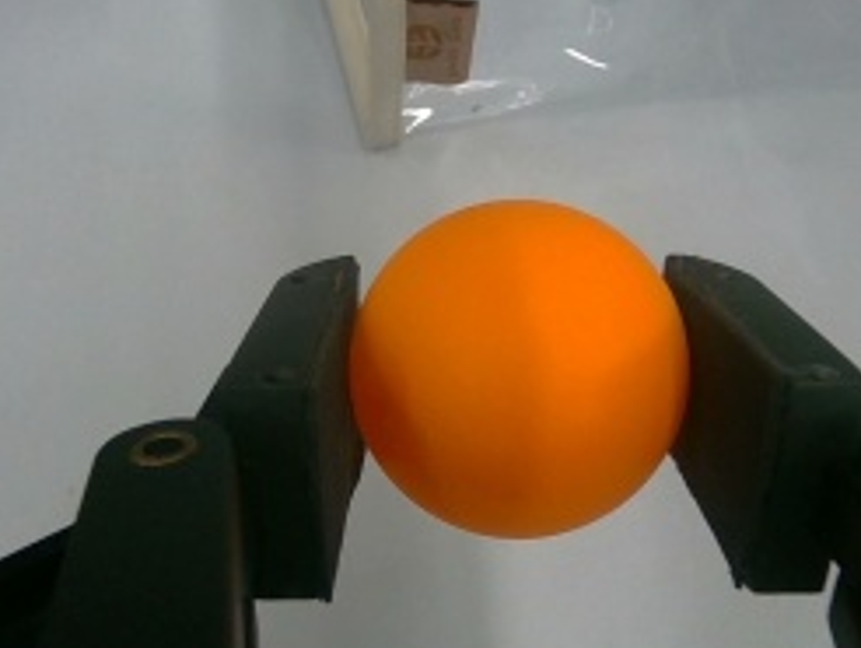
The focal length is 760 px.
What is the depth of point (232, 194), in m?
0.229
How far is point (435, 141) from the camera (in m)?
0.233
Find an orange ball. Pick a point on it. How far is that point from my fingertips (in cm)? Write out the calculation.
Where the fingertips would meet: pixel (517, 380), depth ≈ 11.2 cm
Orange ball: pixel (519, 369), depth ≈ 8.6 cm
Ahead = object depth - fingertip depth = 8.6 - 11.2 = -2.6 cm
Right of the fingertips ≈ -0.2 cm
Down from the fingertips ≈ -0.3 cm
Total distance = √(ahead² + right² + down²) = √((-2.6)² + (-0.2)² + (-0.3)²) = 2.6 cm
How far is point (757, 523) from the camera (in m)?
0.081
